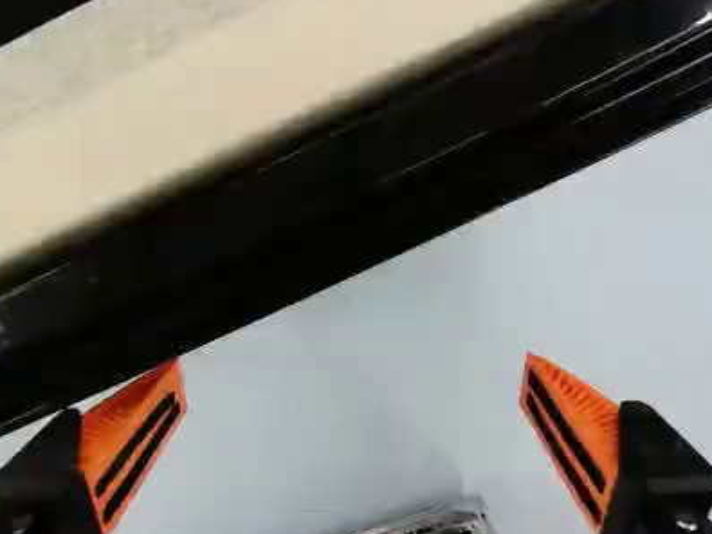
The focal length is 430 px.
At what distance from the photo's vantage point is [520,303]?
0.884m

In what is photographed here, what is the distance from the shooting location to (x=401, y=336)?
2.909 feet

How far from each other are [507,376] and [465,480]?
233 millimetres

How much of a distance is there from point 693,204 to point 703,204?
23 mm

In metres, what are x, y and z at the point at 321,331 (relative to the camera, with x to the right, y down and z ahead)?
(-0.070, 0.134, 0.887)

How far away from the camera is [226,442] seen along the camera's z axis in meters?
0.887

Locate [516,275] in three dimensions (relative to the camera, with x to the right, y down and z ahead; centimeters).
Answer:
(32.9, 1.8, 88.5)

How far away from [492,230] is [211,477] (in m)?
0.780

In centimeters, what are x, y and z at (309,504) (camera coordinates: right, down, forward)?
(-9.8, 49.9, 88.9)

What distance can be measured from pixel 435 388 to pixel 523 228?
1.233 ft

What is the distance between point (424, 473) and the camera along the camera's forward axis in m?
0.884

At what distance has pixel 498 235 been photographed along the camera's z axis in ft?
2.904

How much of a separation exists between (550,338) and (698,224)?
1.248 ft

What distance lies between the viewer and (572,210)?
0.884 meters

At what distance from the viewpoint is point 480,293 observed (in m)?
0.885

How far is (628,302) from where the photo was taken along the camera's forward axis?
2.896ft

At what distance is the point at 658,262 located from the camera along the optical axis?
88.4 cm

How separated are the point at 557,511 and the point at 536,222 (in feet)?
1.951
